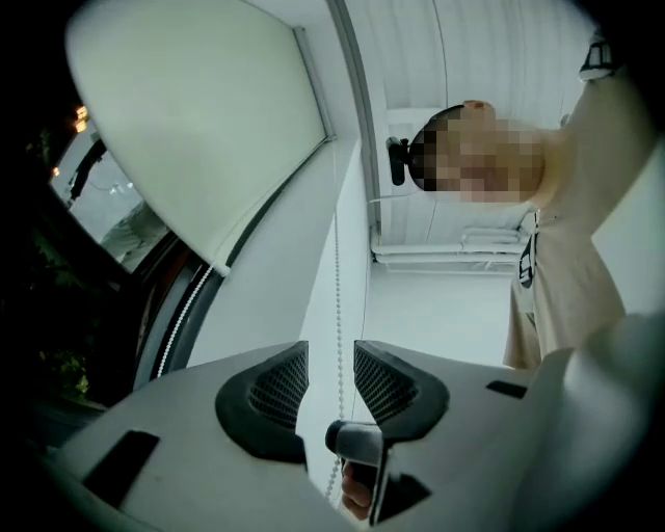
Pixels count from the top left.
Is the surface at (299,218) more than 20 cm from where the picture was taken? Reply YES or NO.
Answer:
YES
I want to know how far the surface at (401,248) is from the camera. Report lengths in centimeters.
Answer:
Approx. 163.6 cm
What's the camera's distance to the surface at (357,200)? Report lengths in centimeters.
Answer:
Approx. 77.3 cm
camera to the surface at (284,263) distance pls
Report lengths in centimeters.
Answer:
Approx. 30.1 cm
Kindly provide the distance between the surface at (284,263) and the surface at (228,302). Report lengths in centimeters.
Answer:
Approx. 14.1 cm
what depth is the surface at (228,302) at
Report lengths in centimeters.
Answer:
Approx. 27.7 cm
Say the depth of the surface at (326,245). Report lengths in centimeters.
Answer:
Approx. 30.7 cm
